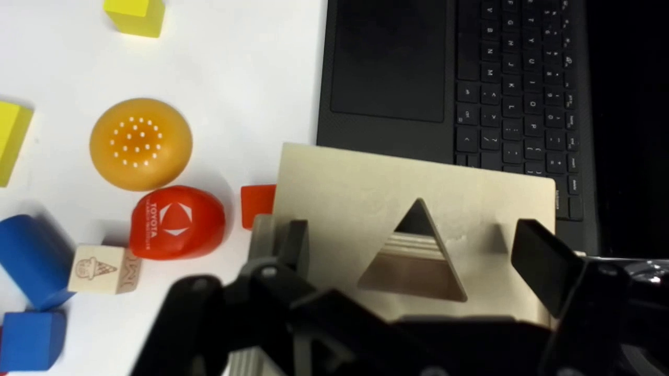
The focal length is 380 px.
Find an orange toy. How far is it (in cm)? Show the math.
Pixel: (140, 136)
Edge pixels: (140, 98), (140, 190)
Size in the image = 190 - 98 = 92 px
Real size ≈ 6.7 cm
Depth = focal length × real size / size in the image = 380 × 6.7 / 92 = 27.7 cm
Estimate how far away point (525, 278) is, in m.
0.15
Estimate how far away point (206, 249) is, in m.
0.25
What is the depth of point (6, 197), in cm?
27.4
